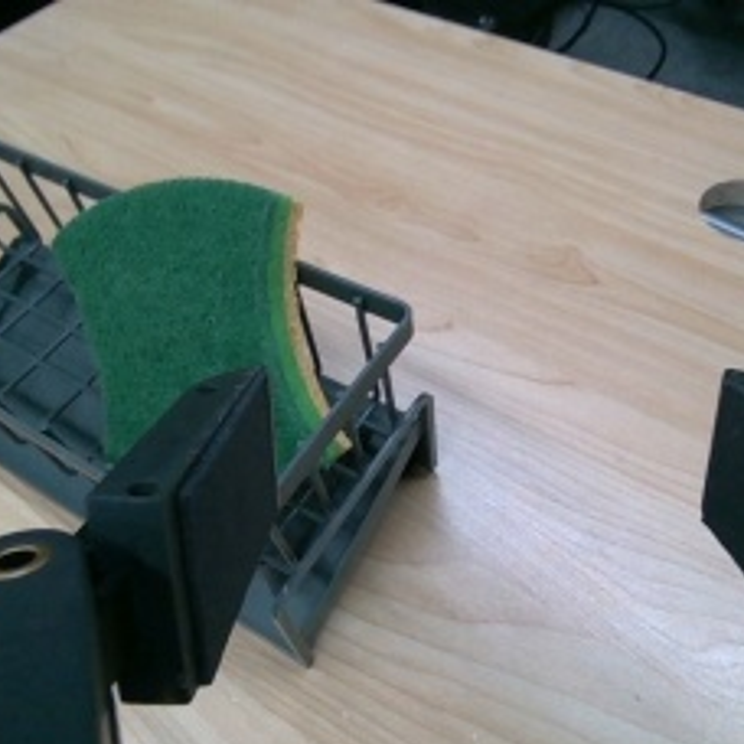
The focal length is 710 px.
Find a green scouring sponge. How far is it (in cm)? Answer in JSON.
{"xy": [177, 252], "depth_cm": 21.0}
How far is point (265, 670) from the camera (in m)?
0.256
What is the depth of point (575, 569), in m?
0.271
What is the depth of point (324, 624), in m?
0.265
